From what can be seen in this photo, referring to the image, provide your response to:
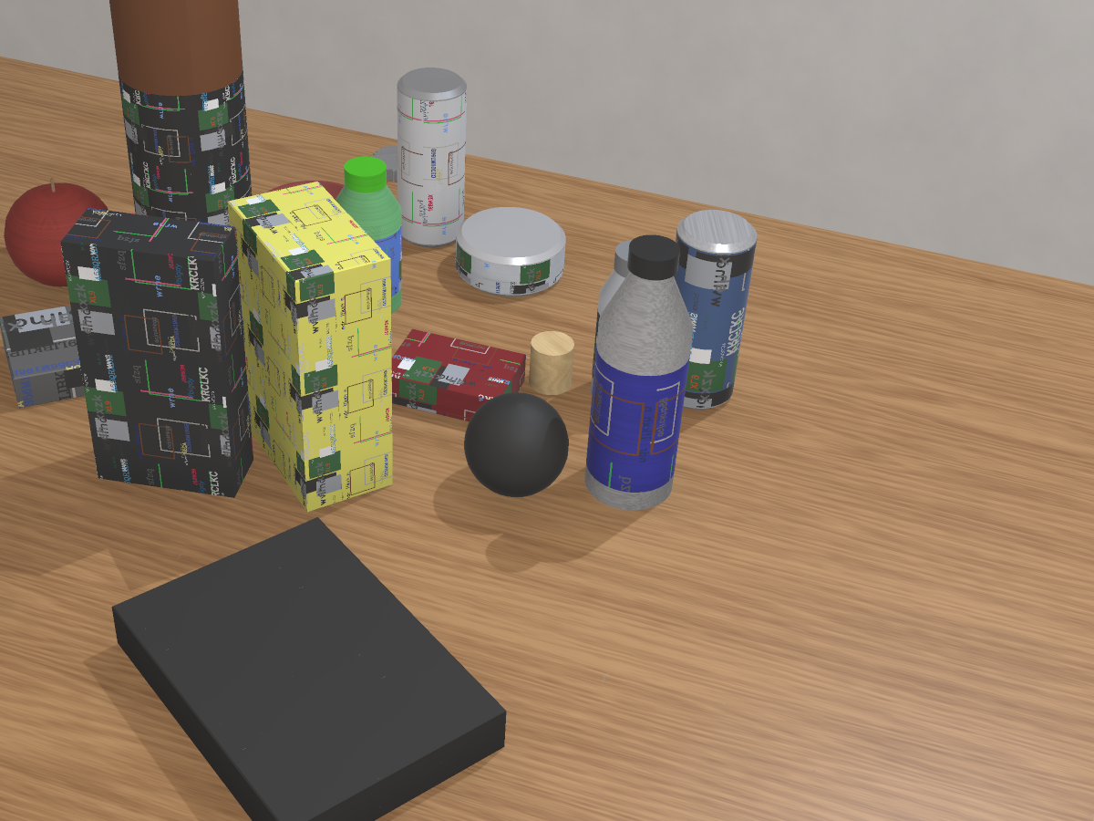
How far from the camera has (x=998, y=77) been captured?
4.320 ft

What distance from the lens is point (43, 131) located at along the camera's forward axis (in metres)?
1.342

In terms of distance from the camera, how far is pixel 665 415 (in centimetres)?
93.6

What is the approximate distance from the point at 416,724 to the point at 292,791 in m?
0.073

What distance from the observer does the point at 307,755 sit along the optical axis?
0.766 metres

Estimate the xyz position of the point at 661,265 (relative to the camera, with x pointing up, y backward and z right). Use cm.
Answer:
(8.4, -88.3, 6.6)

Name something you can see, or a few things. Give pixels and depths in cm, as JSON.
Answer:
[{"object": "bottle", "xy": [639, 381], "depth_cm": 91.5}]

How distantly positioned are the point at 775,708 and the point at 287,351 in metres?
0.349

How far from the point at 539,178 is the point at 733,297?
14.26 inches

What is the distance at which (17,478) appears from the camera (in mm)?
969

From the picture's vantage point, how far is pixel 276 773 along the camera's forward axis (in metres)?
0.756

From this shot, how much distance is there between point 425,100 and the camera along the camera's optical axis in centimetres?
114.0

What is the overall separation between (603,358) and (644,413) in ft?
0.138

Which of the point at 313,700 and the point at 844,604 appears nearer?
the point at 313,700

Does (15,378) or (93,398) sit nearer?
(93,398)

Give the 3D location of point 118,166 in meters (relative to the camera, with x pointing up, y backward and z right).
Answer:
(0.208, -1.300, -0.365)

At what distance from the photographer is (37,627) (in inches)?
34.13
